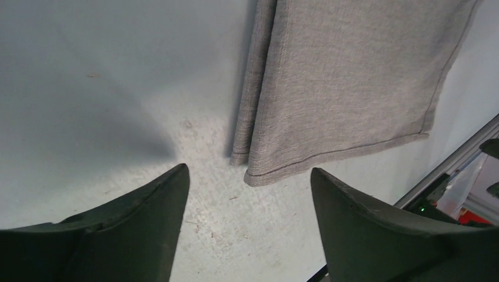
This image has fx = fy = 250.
Input: How far sideways must you move the gripper to be aligned with the cloth at 351,58 in centimetres? No need to be exact. Spell it out.
Output: Eight centimetres right
Input: Does the TCP fall short of the cloth at 351,58 after 6.6 centimetres along its heading?
Output: Yes
